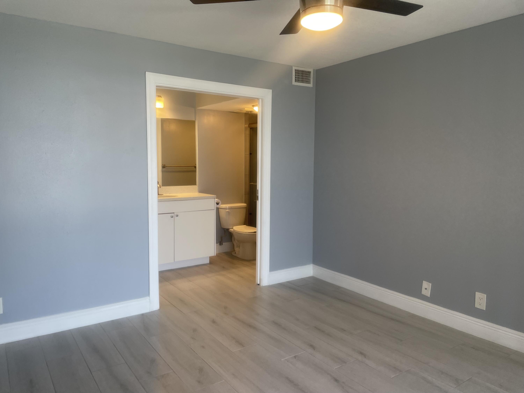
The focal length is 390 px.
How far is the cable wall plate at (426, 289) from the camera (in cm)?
350.7
